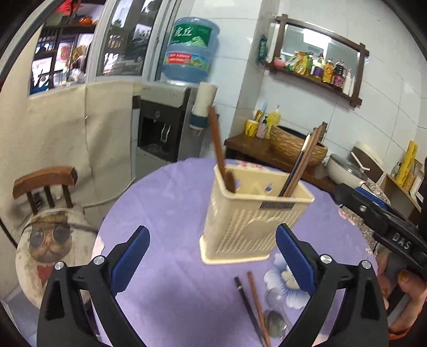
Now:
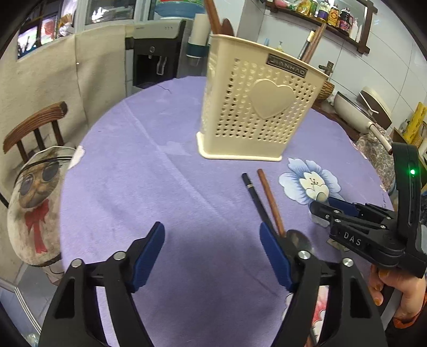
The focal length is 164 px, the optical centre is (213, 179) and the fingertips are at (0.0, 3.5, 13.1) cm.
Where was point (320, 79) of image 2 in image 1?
[305, 206]
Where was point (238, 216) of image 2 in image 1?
[230, 310]
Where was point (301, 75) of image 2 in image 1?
[288, 208]
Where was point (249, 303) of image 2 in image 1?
out of view
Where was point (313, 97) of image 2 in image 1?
[297, 218]
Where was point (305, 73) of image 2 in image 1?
[292, 206]
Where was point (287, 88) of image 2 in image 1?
[274, 221]
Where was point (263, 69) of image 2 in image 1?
[256, 212]
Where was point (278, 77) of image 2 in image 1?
[268, 215]
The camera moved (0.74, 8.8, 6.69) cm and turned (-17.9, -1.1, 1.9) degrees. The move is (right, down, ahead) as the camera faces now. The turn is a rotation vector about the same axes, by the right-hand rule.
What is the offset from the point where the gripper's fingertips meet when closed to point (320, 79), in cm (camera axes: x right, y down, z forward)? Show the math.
Match in image 1: (305, 206)
Lens distortion: too large to triangulate
Estimated depth: about 13.7 cm
Right of the camera: about 12.9 cm
Down from the camera: about -12.0 cm
Offset = (right, down, depth) - fingertips = (12.9, -12.0, 13.7) - (0.0, 3.5, 13.1) = (12.9, -15.5, 0.6) cm
Between the fingers? no
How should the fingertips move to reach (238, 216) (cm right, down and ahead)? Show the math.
Match in image 1: (230, 310)
Lens distortion: too large to triangulate
Estimated depth: about 16.9 cm
Right of the camera: about 2.7 cm
Down from the camera: about 3.9 cm
Offset = (right, down, depth) - fingertips = (2.7, 3.9, 16.9) - (0.0, 3.5, 13.1) = (2.7, 0.4, 3.8) cm
Between the fingers? no
